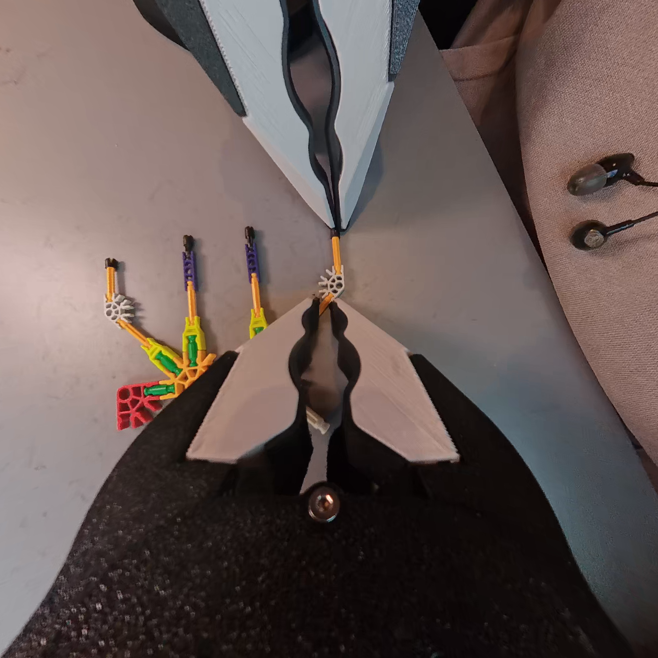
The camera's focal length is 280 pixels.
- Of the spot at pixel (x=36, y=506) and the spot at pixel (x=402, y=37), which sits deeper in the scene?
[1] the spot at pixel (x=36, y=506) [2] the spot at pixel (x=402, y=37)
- [1] the spot at pixel (x=36, y=506)
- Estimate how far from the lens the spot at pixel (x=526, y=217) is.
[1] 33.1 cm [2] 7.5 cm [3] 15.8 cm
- [3] 15.8 cm
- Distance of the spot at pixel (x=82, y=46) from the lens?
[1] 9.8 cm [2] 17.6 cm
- [2] 17.6 cm
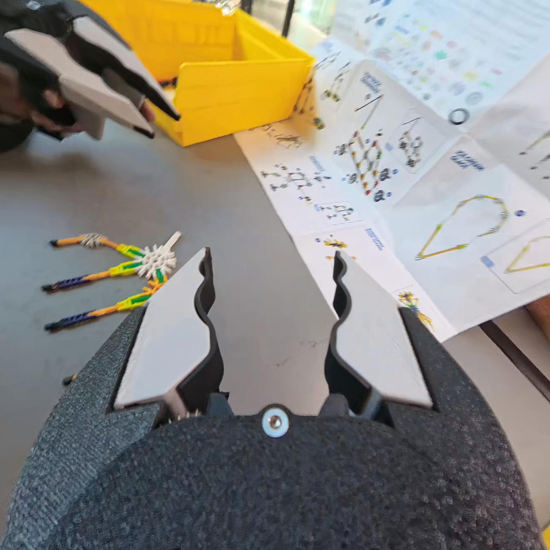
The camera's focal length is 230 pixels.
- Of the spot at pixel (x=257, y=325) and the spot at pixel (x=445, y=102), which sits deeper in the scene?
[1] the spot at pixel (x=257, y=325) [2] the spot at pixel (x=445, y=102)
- [2] the spot at pixel (x=445, y=102)
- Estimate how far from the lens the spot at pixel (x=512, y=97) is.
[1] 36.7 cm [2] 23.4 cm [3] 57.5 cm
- [2] 23.4 cm
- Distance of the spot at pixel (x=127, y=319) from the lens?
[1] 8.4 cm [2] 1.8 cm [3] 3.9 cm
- [1] 8.4 cm
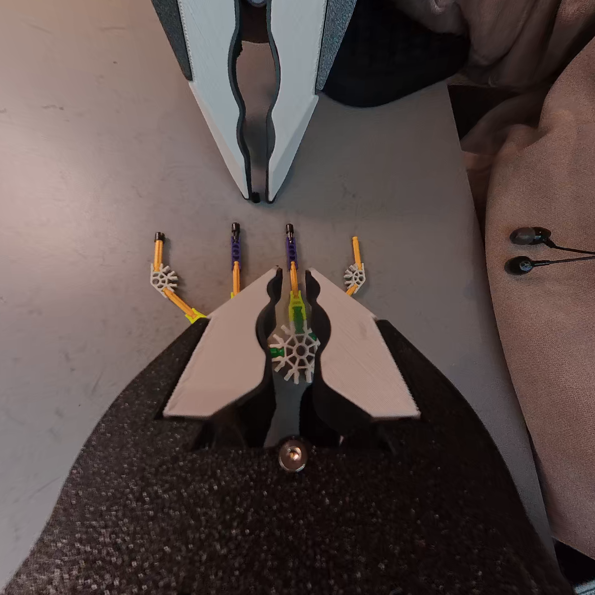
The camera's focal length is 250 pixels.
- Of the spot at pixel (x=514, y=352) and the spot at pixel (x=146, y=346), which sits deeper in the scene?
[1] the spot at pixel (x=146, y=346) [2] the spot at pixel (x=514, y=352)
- [2] the spot at pixel (x=514, y=352)
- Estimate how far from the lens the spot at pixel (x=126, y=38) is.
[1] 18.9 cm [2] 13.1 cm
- [1] 18.9 cm
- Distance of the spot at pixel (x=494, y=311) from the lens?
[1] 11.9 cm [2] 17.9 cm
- [2] 17.9 cm
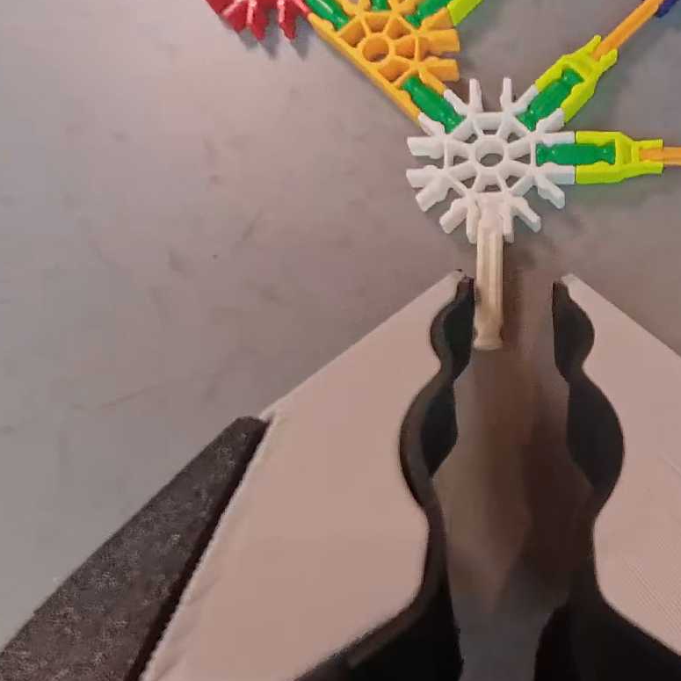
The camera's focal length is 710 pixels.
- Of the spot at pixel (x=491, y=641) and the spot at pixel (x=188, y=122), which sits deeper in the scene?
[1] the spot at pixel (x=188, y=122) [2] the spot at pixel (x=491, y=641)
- [1] the spot at pixel (x=188, y=122)
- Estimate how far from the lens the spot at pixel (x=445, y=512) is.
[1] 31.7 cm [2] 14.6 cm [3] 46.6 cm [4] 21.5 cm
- [2] 14.6 cm
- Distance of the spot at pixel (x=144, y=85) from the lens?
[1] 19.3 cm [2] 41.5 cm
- [1] 19.3 cm
